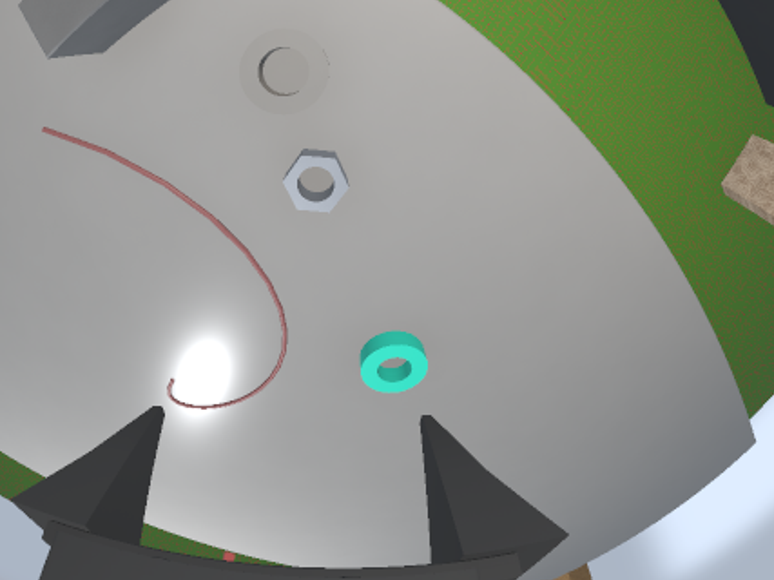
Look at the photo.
The side-to-side move that centers the gripper on the roll of tape at (x=397, y=374) is 7.2 centimeters right.
For the fingertips to be even with the surface at (x=517, y=316), the arm must advance 20.5 centimeters.
The lateral shift required before the jaws line up with the surface at (x=450, y=104) is 9.1 centimeters right.
With the gripper as reference, the surface at (x=517, y=316) sits to the right.
To bring the tool in line with the surface at (x=370, y=258), nudge it right.
